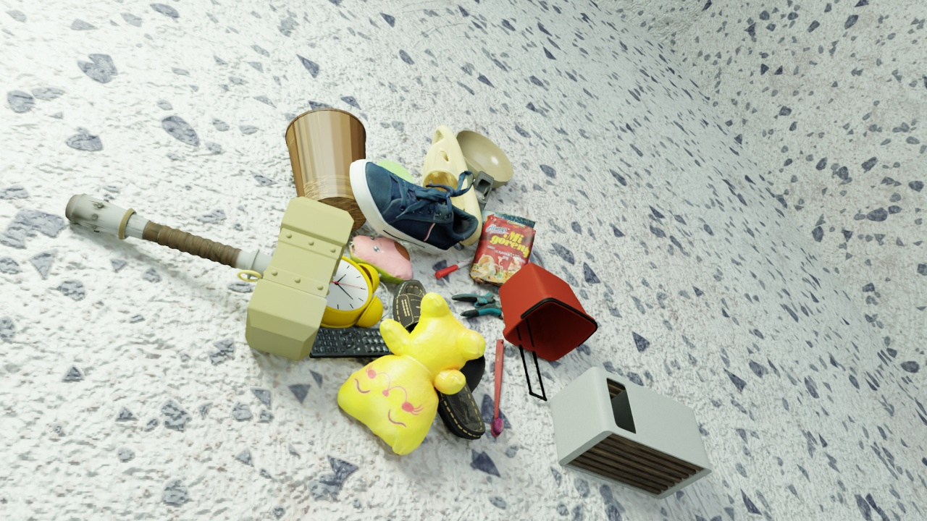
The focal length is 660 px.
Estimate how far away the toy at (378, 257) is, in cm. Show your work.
Opposite edges: (354, 236), (412, 278)
Physical size across the view ≈ 11.3 cm
Size in pixels = √((412 - 354)² + (278 - 236)²) = 72 px
Depth = focal length · physical size / size in pixels = 660 · 11.3 / 72 = 103.6 cm
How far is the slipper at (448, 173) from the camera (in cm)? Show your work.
Opposite edges: (433, 135), (476, 242)
Physical size across the view ≈ 21.8 cm
Size in pixels = √((476 - 433)² + (242 - 135)²) = 115 px
Depth = focal length · physical size / size in pixels = 660 · 21.8 / 115 = 125.1 cm
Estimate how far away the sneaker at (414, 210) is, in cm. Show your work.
Opposite edges: (353, 195), (478, 220)
Physical size across the view ≈ 20.4 cm
Size in pixels = √((478 - 353)² + (220 - 195)²) = 127 px
Depth = focal length · physical size / size in pixels = 660 · 20.4 / 127 = 106.0 cm
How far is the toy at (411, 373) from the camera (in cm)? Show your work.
Opposite edges: (446, 301), (355, 419)
Physical size across the view ≈ 19.7 cm
Size in pixels = √((446 - 355)² + (419 - 301)²) = 149 px
Depth = focal length · physical size / size in pixels = 660 · 19.7 / 149 = 87.3 cm
